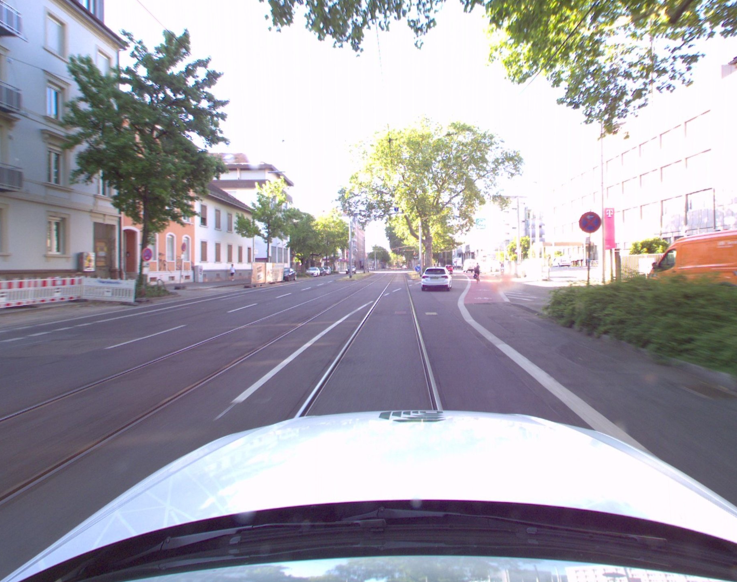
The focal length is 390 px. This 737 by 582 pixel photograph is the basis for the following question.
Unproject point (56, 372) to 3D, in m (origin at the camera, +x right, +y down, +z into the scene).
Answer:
(-4.61, 1.17, 6.47)

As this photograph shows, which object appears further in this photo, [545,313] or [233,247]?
[233,247]

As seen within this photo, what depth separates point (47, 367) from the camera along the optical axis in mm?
7078

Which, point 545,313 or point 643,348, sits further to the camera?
point 545,313

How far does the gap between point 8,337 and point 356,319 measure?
8.57 m

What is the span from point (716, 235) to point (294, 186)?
67412mm

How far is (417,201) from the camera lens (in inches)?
1937

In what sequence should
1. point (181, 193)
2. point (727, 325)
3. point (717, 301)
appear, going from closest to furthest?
point (727, 325) → point (717, 301) → point (181, 193)

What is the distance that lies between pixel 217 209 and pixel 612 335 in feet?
125

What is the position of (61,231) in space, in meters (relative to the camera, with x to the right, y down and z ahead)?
(-15.76, -3.16, 21.84)

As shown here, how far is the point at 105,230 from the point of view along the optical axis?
25432mm

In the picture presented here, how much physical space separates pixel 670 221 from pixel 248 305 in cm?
5708

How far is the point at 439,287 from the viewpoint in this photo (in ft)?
73.8

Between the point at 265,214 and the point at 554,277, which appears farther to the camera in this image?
the point at 265,214

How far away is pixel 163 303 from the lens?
770 inches

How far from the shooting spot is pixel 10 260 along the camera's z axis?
62.4ft

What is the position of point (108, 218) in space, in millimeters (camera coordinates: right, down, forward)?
(-15345, -4415, 24819)

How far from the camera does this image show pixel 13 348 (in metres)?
8.75

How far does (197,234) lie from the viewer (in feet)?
116

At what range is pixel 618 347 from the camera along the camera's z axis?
6981 mm

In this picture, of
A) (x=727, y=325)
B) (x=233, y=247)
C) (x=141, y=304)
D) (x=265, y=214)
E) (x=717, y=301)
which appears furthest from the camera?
(x=233, y=247)

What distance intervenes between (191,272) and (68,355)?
28391mm

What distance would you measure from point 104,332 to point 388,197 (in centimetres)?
5188
